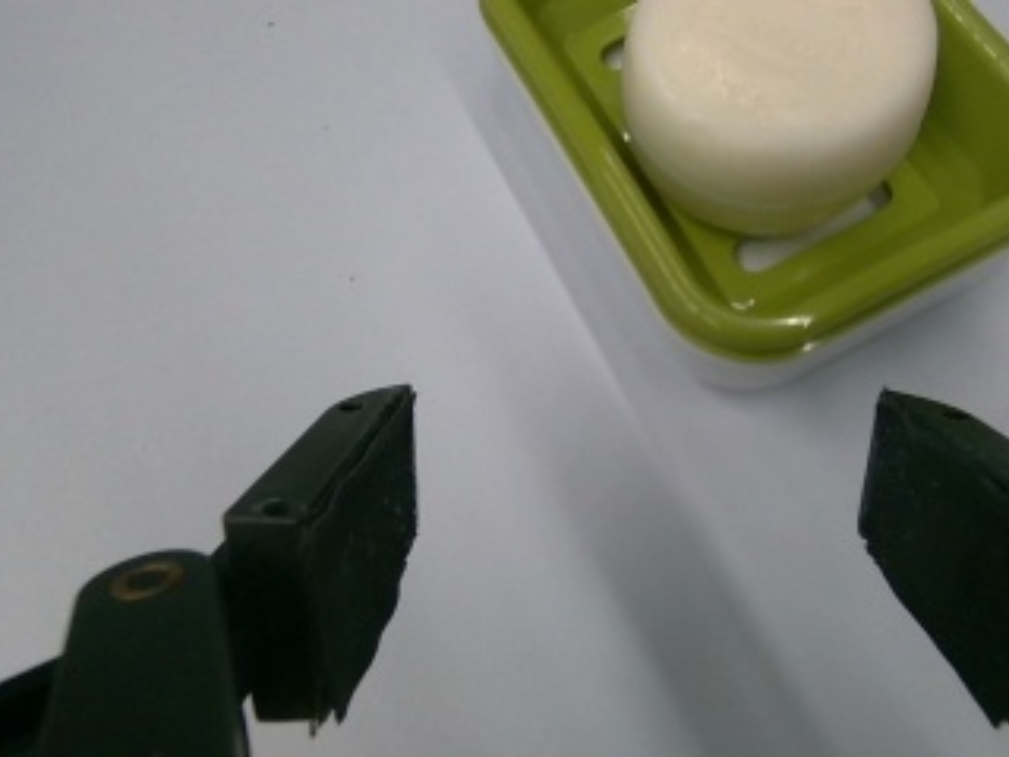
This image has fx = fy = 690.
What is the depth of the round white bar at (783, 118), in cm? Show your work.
Physical size ≈ 5.9 cm
Edge pixels: (625, 118), (922, 118)
Size in the image = 922 − 625 = 297 px
Distance from the camera = focal length × physical size / size in the image = 690 × 5.9 / 297 = 13.7 cm
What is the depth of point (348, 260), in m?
0.186
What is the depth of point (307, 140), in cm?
20.0
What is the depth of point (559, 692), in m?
0.149
